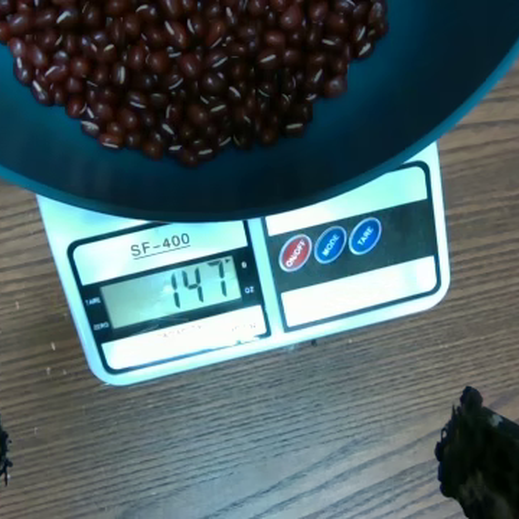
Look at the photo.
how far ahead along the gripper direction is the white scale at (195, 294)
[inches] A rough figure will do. I'd say 4 inches.
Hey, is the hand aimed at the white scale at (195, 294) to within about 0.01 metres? Nope
